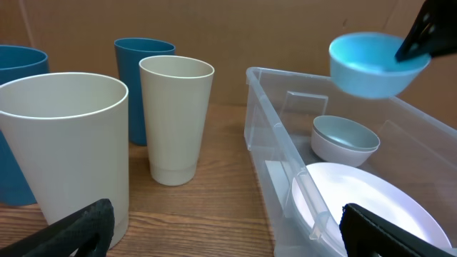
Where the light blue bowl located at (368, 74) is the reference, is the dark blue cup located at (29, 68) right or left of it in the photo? left
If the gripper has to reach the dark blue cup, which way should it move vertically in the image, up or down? up
